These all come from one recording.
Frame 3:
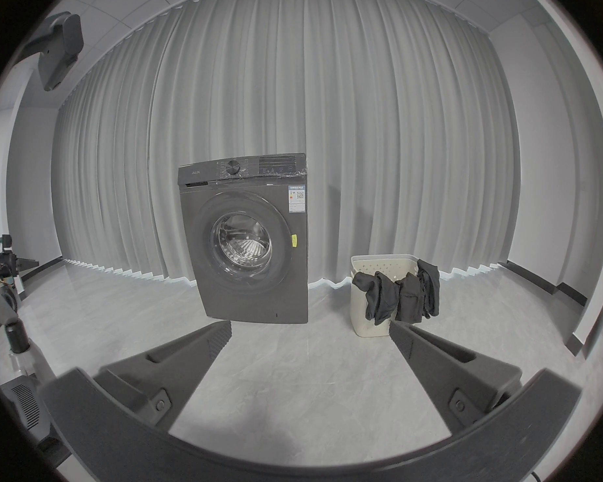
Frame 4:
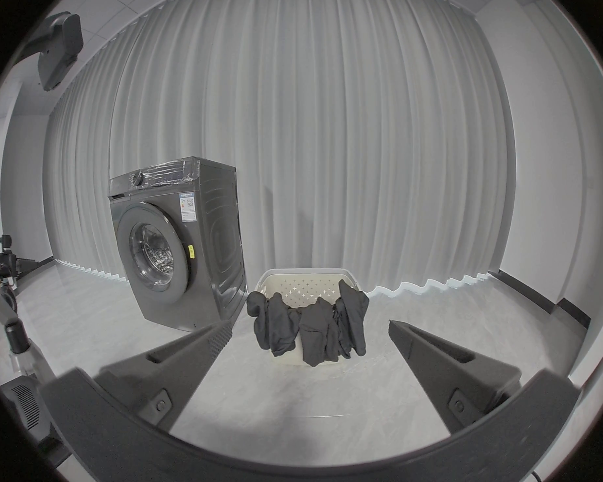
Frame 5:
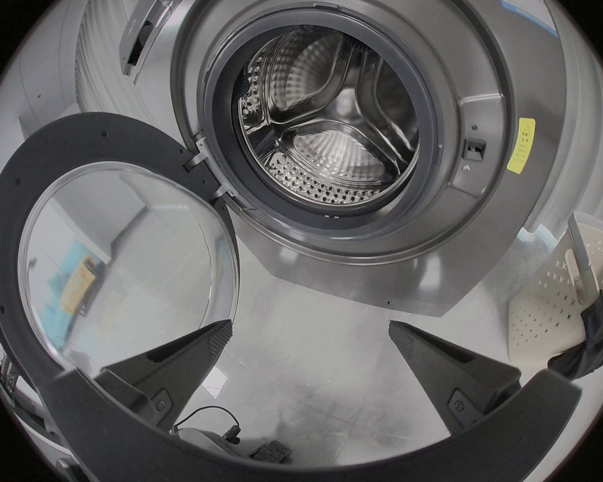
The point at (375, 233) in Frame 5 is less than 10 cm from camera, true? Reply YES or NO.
NO.
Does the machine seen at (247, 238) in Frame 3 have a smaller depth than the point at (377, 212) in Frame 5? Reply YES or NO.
NO.
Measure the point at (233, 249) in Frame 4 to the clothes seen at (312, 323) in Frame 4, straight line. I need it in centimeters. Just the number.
62.0
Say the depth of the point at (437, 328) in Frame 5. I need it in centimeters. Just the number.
36.6
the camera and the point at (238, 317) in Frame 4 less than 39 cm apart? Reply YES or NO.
NO.
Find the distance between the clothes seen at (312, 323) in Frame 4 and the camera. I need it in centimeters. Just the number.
48.7
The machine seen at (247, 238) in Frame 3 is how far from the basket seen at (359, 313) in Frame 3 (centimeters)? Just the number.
64.7
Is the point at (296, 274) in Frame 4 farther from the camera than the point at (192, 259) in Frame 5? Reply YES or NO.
NO.
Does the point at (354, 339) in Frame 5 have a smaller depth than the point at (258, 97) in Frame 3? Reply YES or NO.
YES.
